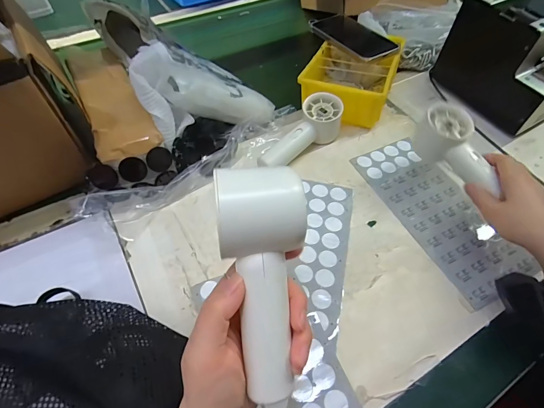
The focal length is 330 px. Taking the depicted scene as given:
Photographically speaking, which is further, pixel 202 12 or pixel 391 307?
pixel 202 12

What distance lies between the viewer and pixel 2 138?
37.5 cm

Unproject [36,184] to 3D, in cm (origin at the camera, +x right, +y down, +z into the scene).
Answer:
(-29.4, -2.5, 42.7)

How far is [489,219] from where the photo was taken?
1.106 ft

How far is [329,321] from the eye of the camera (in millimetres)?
343

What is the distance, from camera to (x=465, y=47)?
1.649 ft

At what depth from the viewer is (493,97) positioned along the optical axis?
49.7 centimetres

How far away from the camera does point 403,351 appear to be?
323mm

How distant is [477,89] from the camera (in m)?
0.513

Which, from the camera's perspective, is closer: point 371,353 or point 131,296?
point 371,353

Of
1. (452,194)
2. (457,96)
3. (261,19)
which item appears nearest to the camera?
(452,194)

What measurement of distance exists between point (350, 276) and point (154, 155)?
273mm

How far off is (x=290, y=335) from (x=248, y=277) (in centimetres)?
4.8

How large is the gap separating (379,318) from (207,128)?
0.354 metres

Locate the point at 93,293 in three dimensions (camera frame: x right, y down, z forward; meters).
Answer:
(-0.192, 0.096, 0.364)

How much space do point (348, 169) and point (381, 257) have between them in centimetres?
14.1

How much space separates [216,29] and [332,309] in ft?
2.182

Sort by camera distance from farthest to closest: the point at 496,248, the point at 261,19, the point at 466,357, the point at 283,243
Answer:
the point at 261,19 → the point at 496,248 → the point at 466,357 → the point at 283,243

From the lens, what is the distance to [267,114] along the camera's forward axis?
504 mm

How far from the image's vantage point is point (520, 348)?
316mm

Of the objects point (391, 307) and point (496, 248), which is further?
point (496, 248)

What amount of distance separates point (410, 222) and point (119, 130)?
0.377 meters

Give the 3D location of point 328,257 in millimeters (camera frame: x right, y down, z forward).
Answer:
(69, 63, 387)
